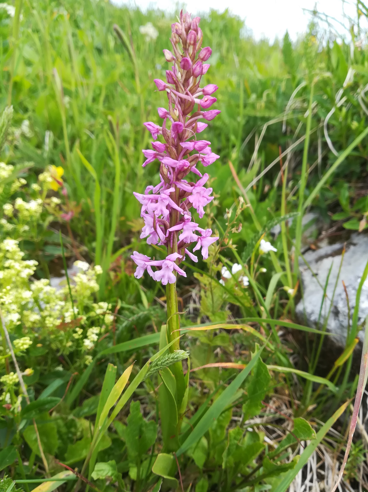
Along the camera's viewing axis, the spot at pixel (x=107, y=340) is 9.5 inches out.
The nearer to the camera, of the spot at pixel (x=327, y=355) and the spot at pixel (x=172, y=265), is the spot at pixel (x=172, y=265).
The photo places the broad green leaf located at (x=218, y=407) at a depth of 7.1 inches.
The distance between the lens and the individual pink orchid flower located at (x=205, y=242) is 6.6 inches.
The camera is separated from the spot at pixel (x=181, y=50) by 6.3 inches.
